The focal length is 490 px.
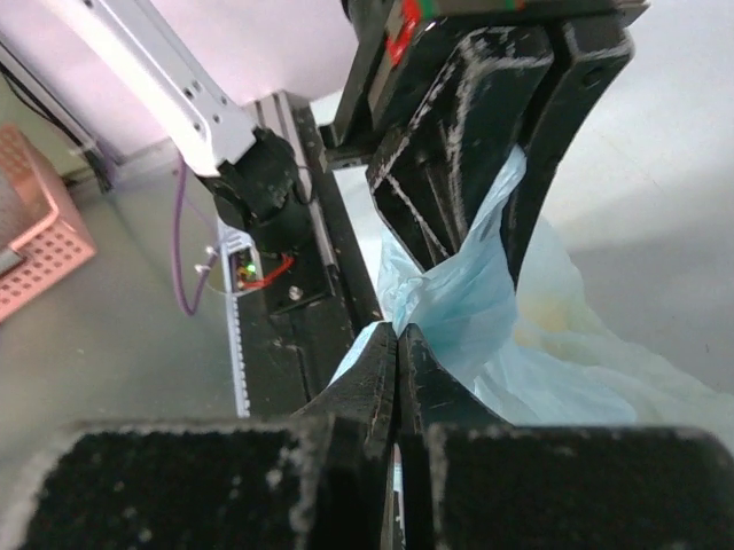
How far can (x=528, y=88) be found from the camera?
124 mm

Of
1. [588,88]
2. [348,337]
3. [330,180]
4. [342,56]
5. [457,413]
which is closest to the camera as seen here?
[457,413]

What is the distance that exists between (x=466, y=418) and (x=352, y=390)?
0.024m

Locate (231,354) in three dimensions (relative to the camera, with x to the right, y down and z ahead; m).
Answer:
(-0.140, 0.083, 0.524)

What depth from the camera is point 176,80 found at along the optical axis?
0.402 meters

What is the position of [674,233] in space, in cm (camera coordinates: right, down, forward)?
(29.6, -4.0, 45.2)

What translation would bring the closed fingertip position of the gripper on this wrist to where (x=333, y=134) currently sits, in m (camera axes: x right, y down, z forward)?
(-0.022, -0.071, 0.040)

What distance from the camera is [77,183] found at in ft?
2.628

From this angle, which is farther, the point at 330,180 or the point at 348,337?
the point at 330,180

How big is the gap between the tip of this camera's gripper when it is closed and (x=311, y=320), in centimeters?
37.2

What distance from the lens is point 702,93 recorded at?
0.537 meters

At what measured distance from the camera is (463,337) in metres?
0.154

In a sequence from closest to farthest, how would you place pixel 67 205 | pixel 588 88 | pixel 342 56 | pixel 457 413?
pixel 457 413
pixel 588 88
pixel 67 205
pixel 342 56

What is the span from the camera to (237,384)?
499mm

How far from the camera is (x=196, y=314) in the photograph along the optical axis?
570 millimetres

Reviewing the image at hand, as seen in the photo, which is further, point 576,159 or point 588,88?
point 576,159

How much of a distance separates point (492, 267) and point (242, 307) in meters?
0.435

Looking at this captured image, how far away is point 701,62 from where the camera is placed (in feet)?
1.853

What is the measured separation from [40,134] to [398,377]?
831 millimetres

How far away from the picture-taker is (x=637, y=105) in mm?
555

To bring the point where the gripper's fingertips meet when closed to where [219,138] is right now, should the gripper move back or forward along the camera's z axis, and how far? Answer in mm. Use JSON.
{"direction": "forward", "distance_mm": 283}

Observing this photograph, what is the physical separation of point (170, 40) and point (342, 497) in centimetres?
44.2

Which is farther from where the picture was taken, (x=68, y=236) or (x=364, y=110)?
(x=68, y=236)

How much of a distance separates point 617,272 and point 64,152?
0.783 m

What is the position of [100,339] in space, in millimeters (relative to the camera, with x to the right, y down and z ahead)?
(-310, 76, 594)

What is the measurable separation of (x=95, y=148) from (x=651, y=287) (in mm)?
767

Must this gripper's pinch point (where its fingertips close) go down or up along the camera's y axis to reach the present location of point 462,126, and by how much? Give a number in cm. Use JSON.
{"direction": "up", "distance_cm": 5.7}
